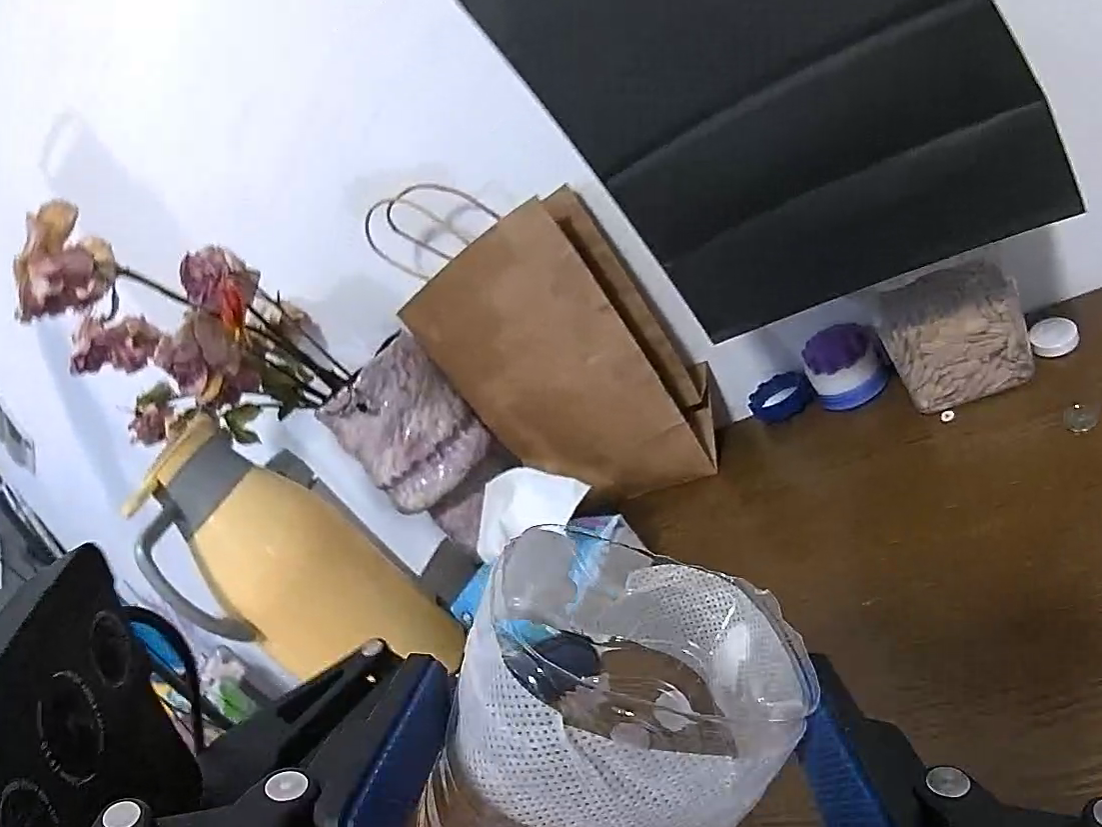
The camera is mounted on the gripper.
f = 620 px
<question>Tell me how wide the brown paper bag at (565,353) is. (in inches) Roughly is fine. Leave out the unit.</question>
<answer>10</answer>
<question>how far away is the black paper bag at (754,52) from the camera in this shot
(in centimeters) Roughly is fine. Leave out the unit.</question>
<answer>24</answer>
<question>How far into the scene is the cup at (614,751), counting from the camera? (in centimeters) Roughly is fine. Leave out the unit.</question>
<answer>9</answer>
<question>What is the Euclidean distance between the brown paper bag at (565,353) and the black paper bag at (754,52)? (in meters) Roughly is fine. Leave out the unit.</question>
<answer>0.29</answer>
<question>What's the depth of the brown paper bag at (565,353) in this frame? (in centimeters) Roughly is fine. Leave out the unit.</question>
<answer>49</answer>
